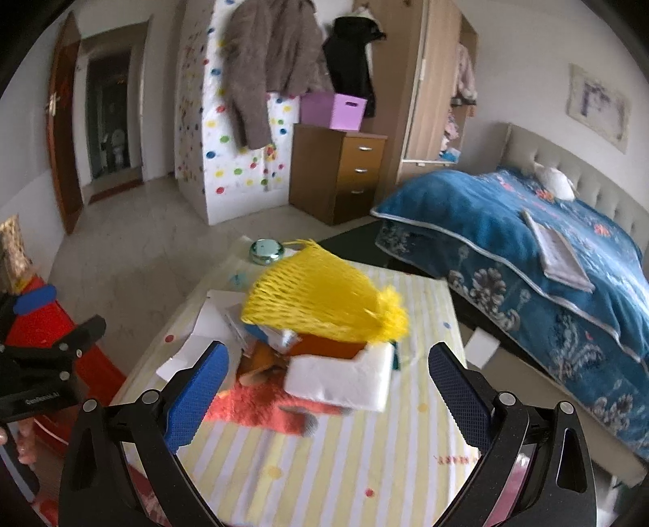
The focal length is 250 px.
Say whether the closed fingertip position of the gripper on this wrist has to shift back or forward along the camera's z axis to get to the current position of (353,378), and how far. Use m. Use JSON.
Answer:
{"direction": "forward", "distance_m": 0.091}

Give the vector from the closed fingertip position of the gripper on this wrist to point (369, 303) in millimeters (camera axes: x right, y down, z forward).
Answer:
(38, -11, 104)

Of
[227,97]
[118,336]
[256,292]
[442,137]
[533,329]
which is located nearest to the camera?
[256,292]

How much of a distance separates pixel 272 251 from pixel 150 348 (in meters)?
0.275

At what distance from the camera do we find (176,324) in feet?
1.045

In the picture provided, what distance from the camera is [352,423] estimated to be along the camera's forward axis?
245 mm

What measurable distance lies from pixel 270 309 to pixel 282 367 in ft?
0.254

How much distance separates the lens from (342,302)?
24.1cm

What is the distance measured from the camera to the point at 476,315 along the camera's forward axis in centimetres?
55.1

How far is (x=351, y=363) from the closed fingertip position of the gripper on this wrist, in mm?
110

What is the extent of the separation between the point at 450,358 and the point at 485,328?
1.920ft

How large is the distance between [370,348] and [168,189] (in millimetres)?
2435

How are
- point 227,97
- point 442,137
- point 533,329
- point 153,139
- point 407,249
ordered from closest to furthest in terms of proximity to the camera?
point 533,329 < point 407,249 < point 227,97 < point 442,137 < point 153,139

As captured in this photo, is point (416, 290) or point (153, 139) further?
point (153, 139)

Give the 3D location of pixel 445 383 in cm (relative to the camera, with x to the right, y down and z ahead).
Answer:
(4.9, 4.5, 8.9)

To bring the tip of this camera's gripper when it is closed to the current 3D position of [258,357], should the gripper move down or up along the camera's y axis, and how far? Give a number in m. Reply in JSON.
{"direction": "down", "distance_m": 0.054}

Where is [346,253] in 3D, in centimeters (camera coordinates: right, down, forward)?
(9.7, -11.2, 129.7)

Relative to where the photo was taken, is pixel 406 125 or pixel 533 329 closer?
pixel 533 329

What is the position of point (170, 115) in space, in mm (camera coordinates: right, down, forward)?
(-1701, -1729, 1878)

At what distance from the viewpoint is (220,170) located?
1251mm

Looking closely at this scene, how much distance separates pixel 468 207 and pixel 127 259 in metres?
1.544

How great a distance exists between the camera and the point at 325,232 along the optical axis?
1474mm

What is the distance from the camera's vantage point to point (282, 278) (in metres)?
0.271

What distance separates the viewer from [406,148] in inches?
54.15

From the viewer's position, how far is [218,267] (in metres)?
0.439

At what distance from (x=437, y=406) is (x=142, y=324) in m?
1.011

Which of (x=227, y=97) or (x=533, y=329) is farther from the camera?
(x=227, y=97)
